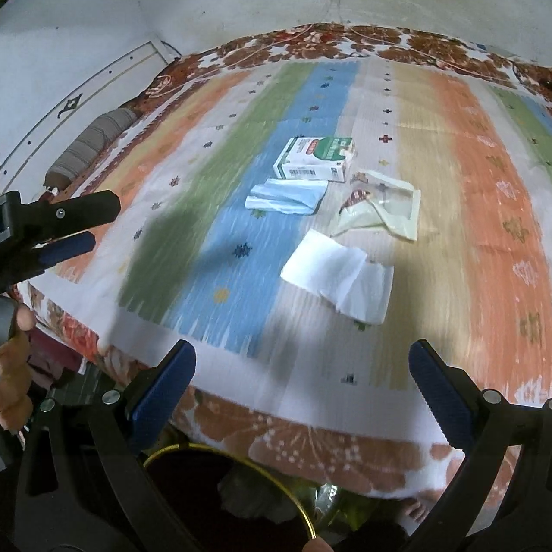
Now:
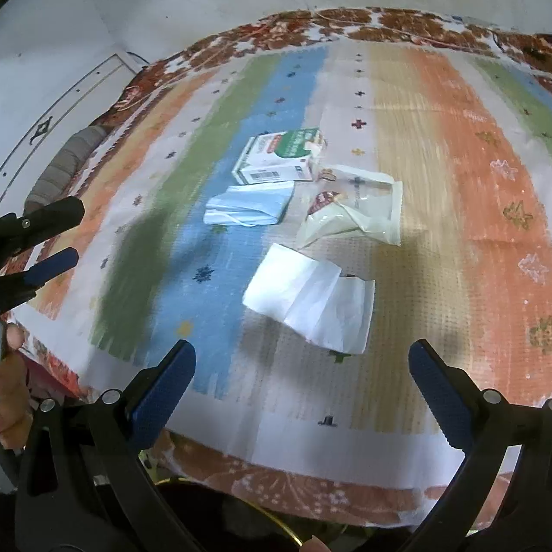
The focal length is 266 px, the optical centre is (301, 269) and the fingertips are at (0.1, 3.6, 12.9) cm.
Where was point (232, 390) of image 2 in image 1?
[264, 349]
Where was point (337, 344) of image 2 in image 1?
[361, 315]
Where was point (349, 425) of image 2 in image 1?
[368, 383]
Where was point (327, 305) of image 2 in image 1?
[354, 283]
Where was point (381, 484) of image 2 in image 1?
[393, 436]
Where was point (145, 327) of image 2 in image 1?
[178, 293]
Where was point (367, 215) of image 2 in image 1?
[391, 214]
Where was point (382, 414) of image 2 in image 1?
[396, 375]
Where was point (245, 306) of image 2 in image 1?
[281, 279]
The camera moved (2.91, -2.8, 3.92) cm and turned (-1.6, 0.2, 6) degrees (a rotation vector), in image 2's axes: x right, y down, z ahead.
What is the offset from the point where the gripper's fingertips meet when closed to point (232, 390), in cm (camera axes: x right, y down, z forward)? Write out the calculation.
In image 1: (264, 349)
Lens distortion: too large to triangulate
Estimated depth: about 19.3 cm
Right of the camera: about -5.6 cm
Down from the camera: about 9.8 cm
Offset = (right, down, depth) - fingertips = (-5.6, 9.8, 19.3) - (0.1, 3.6, 12.9) = (-5.7, 6.2, 6.4) cm
Would the fingertips close on that exact spot? no
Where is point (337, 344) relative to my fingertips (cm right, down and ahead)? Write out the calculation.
In image 1: (361, 315)
Lens distortion: small
Corrected for the turn = (361, 315) rotated by (1.6, -0.2, -6) degrees = (364, 301)
Shift in y = 301 - 344 = -43 px
Pixels from centre = 301 - 269 = 32 px
Depth = (focal length * move down - pixels from centre * move ahead) / shift = (266 * (-2.8) - 32 * 3.92) / (-43) = (-744.8 - 125.44) / (-43) = -870.24 / (-43) = 20.2 cm
Right of the camera: about 2.9 cm
Down from the camera: about 6.0 cm
Offset = (right, down, depth) - fingertips = (2.9, 6.0, 20.2) - (0.1, 3.6, 12.9) = (2.8, 2.4, 7.3) cm
Would the fingertips close on that exact spot? no
